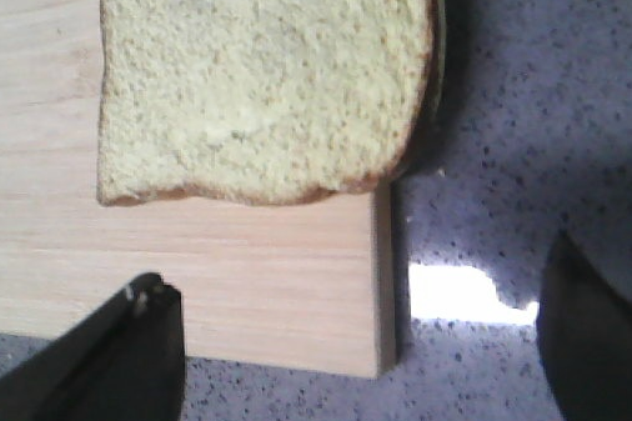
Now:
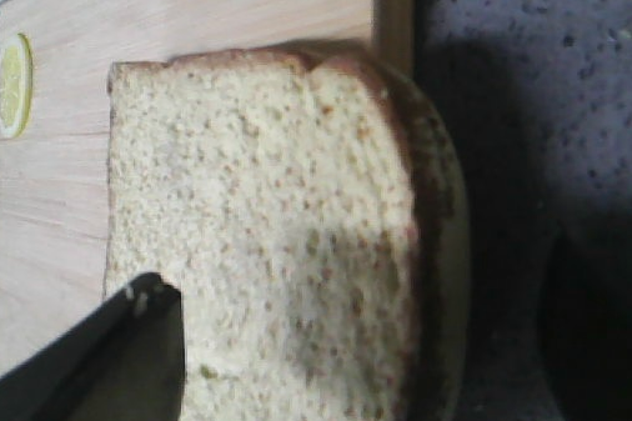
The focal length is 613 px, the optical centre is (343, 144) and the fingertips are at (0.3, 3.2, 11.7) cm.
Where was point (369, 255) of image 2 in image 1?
[392, 5]
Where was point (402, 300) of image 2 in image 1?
[419, 24]
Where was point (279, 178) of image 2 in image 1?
out of view
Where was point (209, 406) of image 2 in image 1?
[248, 153]
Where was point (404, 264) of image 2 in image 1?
[420, 3]
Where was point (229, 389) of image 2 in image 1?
[270, 132]
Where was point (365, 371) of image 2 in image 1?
[393, 76]
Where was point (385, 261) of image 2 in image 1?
[404, 7]
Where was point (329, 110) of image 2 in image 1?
out of view
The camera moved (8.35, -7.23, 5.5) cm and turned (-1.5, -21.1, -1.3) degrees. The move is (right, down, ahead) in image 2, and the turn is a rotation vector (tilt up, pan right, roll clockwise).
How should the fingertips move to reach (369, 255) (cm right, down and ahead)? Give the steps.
Same point in image 1: (392, 5)
Lens distortion: small
Without the rotation = (392, 5) rotated by (1.5, 21.1, 1.3) degrees = (643, -24)
Parallax in y = -24 - 255 = -279 px
Pixels from centre = -24 - 144 = -168 px
Depth = (focal length × move down - pixels from centre × move ahead) / parallax = (613 × (-7.23) - (-168) × 5.5) / (-279) = (-4431.99 - (-924)) / (-279) = -3507.99 / (-279) = 12.6 cm
Right of the camera = (x - centre x) × depth / focal length = (369 - 343) × 12.6 / 613 = 0.5 cm
Down from the camera = (y - centre y) × depth / focal length = (255 - 144) × 12.6 / 613 = 2.3 cm
Offset = (right, down, depth) - fingertips = (0.5, 2.3, 12.6) - (0.3, 3.2, 11.7) = (0.2, -0.9, 0.9) cm
Would closing now pinch that exact spot? maybe
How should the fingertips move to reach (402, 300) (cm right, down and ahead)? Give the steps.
Same point in image 1: (419, 24)
Lens distortion: small
Without the rotation = (419, 24) rotated by (1.5, 21.1, 1.3) degrees = (676, -5)
Parallax in y = -5 - 300 = -305 px
Pixels from centre = -5 - 144 = -149 px
Depth = (focal length × move down - pixels from centre × move ahead) / parallax = (613 × (-7.23) - (-149) × 5.5) / (-305) = (-4431.99 - (-819.5)) / (-305) = -3612.49 / (-305) = 11.8 cm
Right of the camera = (x - centre x) × depth / focal length = (402 - 343) × 11.8 / 613 = 1.1 cm
Down from the camera = (y - centre y) × depth / focal length = (300 - 144) × 11.8 / 613 = 3.0 cm
Offset = (right, down, depth) - fingertips = (1.1, 3.0, 11.8) - (0.3, 3.2, 11.7) = (0.8, -0.2, 0.1) cm
Would closing now pinch that exact spot? yes
